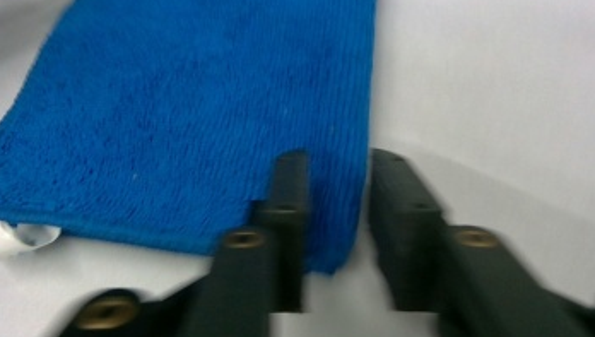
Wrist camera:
Prompt: Find the distance between the point at (159,247) and the camera. Give it in cm.
Response: 11.0 centimetres

Prompt: distance from the point at (301,142) to the point at (484,171)? Give it in cm.
Response: 5.8 centimetres

Prompt: Compute the norm of the vector from the point at (423,195) to the point at (402,201). Give it in cm.
Response: 0.5 centimetres

